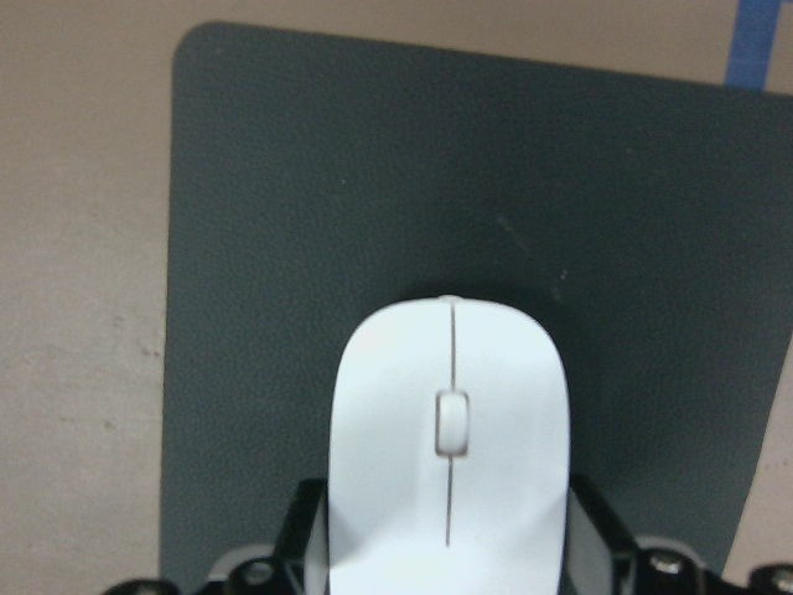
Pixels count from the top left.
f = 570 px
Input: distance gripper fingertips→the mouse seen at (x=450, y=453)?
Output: around 0.033 meters
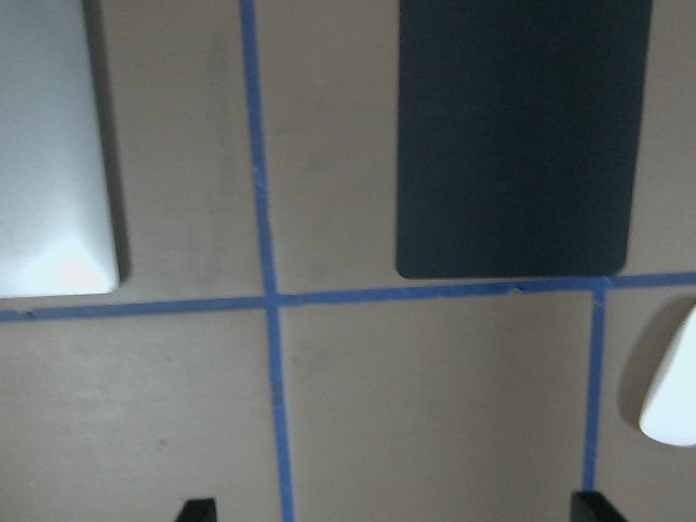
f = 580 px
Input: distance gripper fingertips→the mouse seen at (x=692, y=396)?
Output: around 0.352 meters
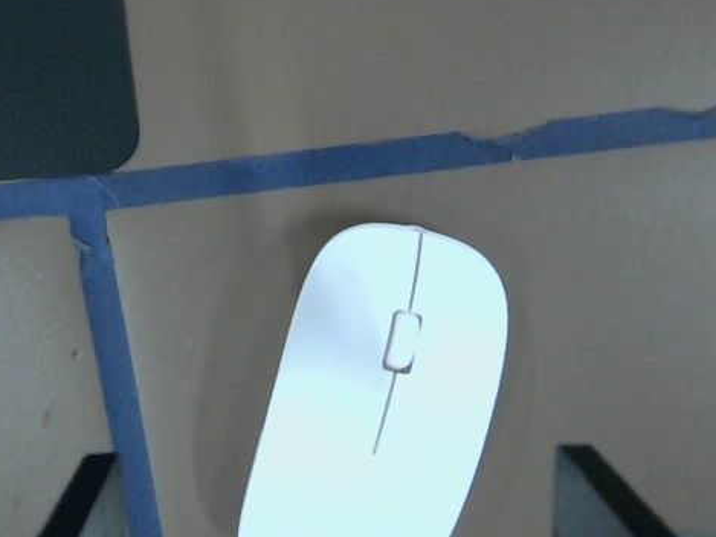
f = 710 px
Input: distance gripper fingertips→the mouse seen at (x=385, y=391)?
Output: around 0.032 meters
